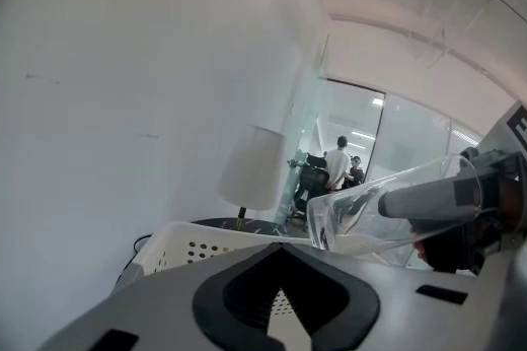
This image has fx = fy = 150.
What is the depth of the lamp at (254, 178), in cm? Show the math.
True span: about 12.4 cm
Endpoints: (222, 174), (277, 181)
Span in pixels = sqrt((277 - 222)^2 + (181 - 174)^2) = 55 px
Distance = focal length * true span / span in pixels = 150 * 12.4 / 55 = 33.8 cm
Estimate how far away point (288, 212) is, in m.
2.362
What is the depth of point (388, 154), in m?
1.802
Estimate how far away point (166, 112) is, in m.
0.331
